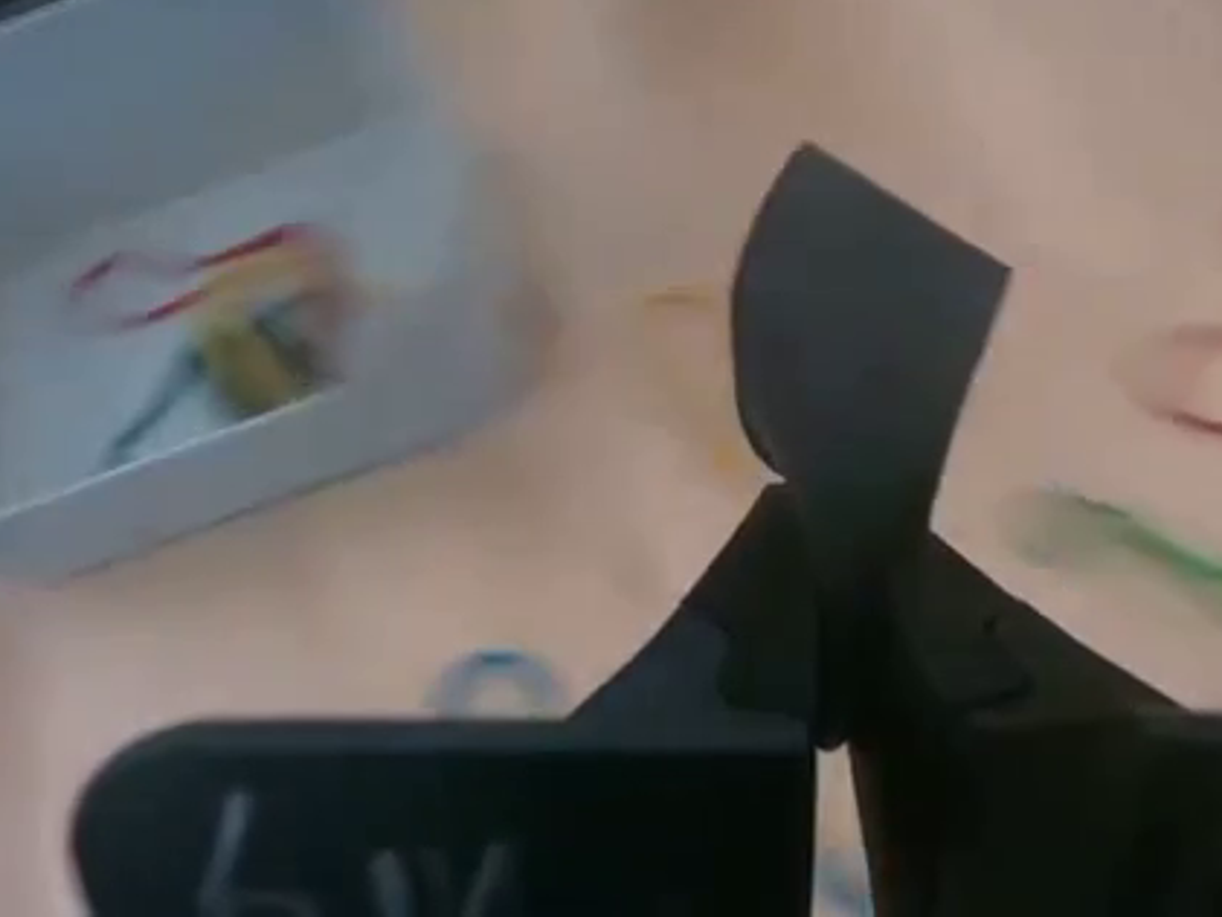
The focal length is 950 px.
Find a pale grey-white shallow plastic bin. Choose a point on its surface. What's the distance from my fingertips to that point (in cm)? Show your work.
Where the fingertips would meet: at (800, 552), depth ≈ 10.9 cm
Pale grey-white shallow plastic bin: at (187, 108), depth ≈ 30.4 cm
Ahead = object depth − fingertip depth = 30.4 − 10.9 = 19.5 cm
Right of the fingertips ≈ -17.9 cm
Down from the fingertips ≈ -11.0 cm
Straight-line distance = √(ahead² + right² + down²) = √(19.5² + (-17.9)² + (-11.0)²) = 28.7 cm
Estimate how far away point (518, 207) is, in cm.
31.3
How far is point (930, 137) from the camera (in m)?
0.299
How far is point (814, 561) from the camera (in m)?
0.086
